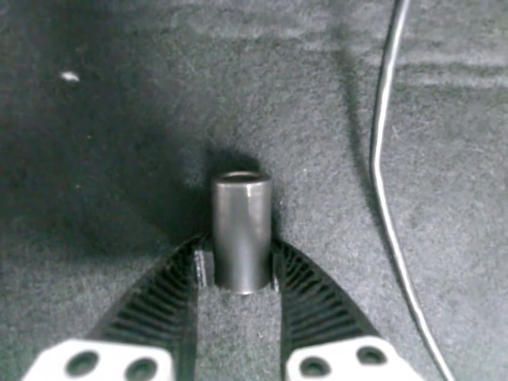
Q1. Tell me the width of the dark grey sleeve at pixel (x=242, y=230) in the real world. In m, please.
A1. 0.02m

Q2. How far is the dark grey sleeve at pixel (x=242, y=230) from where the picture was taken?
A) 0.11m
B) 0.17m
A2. A

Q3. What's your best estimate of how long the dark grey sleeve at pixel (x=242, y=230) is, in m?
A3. 0.04m

